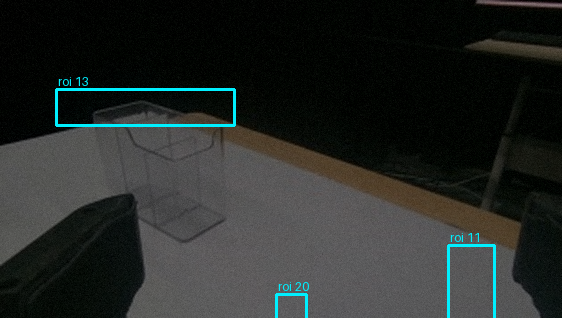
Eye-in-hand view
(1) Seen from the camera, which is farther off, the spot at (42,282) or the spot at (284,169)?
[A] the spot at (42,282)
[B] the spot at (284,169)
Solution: [B] the spot at (284,169)
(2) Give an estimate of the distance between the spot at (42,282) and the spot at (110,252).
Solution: 1.6 cm
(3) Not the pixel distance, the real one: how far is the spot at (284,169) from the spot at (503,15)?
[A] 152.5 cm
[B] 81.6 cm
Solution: [A] 152.5 cm
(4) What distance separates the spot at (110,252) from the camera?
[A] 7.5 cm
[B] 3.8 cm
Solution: [A] 7.5 cm
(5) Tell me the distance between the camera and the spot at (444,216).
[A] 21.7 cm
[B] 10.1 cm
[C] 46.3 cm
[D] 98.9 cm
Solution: [C] 46.3 cm
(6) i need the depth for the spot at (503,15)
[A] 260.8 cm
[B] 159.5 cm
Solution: [B] 159.5 cm
